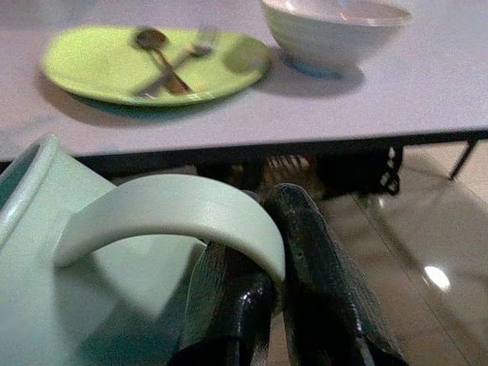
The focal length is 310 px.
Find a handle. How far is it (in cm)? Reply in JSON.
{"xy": [176, 217], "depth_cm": 5.9}
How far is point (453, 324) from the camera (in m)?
0.830
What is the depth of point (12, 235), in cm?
6.3
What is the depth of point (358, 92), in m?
0.303
